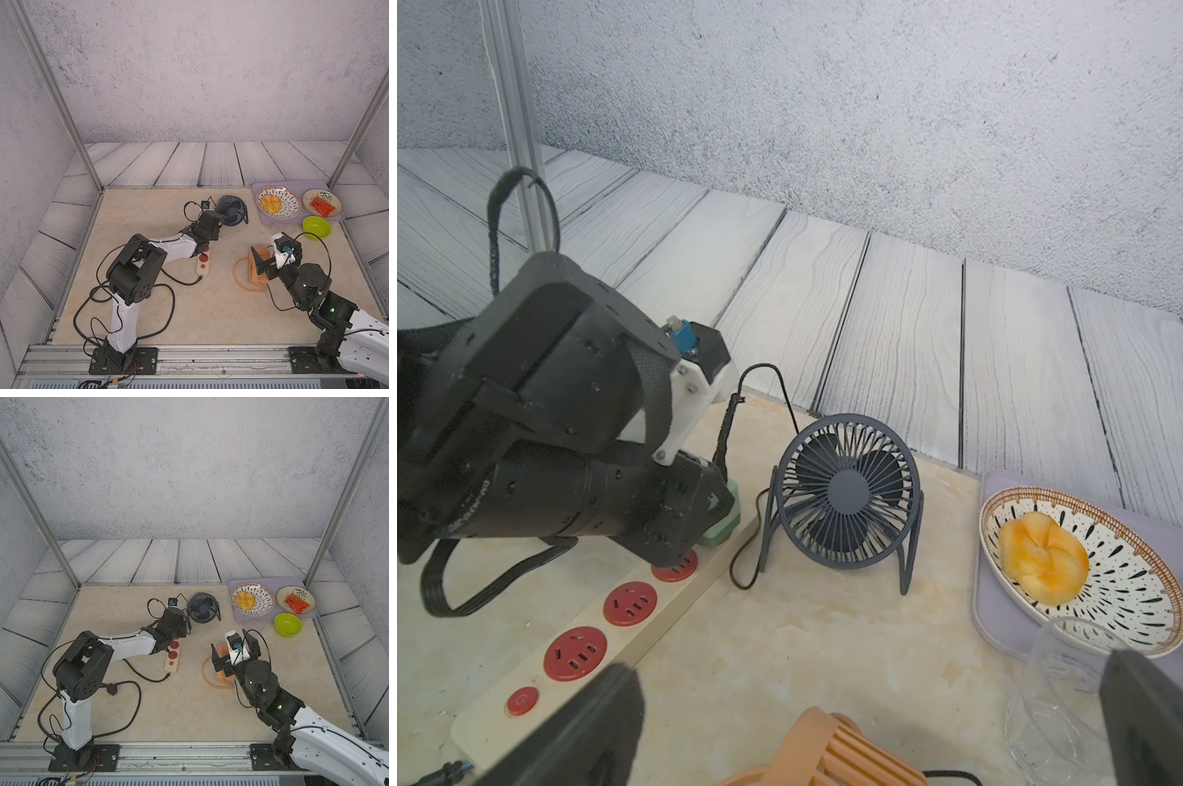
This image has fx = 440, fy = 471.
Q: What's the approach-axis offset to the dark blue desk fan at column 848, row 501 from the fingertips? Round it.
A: The approach-axis offset between the TCP and the dark blue desk fan at column 848, row 501 is 25 cm.
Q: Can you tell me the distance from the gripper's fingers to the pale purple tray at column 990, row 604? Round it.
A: Distance from the fingertips to the pale purple tray at column 990, row 604: 36 cm.
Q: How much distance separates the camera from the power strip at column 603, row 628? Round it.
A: Looking through the camera, the power strip at column 603, row 628 is about 33 cm away.
